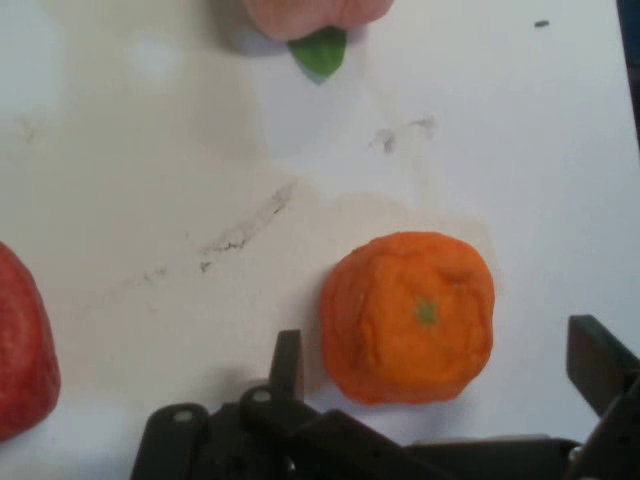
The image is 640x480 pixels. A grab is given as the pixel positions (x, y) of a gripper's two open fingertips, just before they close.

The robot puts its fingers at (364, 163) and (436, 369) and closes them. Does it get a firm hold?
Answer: No

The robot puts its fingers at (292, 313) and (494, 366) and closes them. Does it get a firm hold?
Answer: Yes

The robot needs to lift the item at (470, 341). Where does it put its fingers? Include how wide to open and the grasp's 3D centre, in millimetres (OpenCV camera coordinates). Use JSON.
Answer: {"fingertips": [[290, 294], [503, 337]], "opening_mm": 84, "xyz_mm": [29, 29, 225]}

